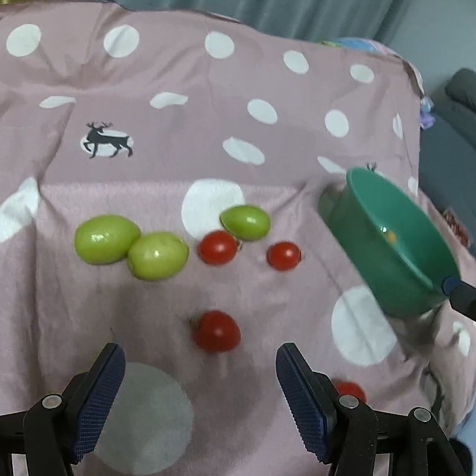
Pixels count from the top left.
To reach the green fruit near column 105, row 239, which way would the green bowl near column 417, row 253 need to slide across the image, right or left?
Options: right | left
left
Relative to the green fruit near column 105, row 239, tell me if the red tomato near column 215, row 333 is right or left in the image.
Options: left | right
right
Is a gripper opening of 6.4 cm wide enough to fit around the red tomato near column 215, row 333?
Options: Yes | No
Yes
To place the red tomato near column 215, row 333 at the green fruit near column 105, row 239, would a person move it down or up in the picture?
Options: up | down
up
